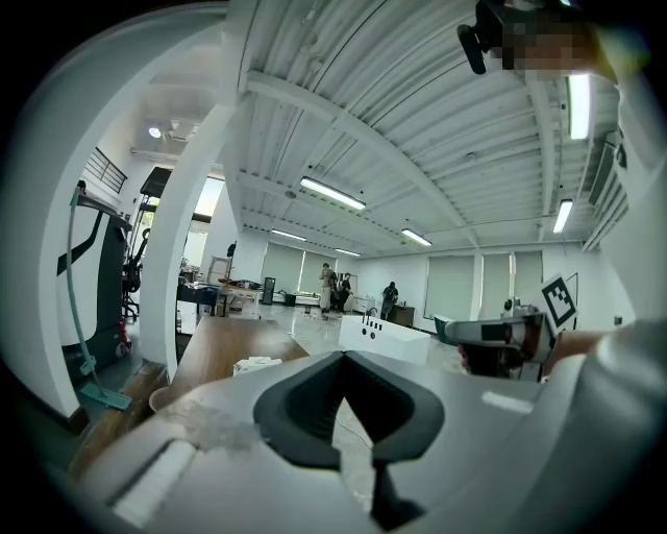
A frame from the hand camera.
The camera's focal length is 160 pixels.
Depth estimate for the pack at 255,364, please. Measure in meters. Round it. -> It's 0.48 m away.
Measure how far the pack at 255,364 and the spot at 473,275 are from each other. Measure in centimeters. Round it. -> They're about 522 cm apart.
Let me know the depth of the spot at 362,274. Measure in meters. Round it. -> Depth: 6.62 m.
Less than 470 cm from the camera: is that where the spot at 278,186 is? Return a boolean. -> true
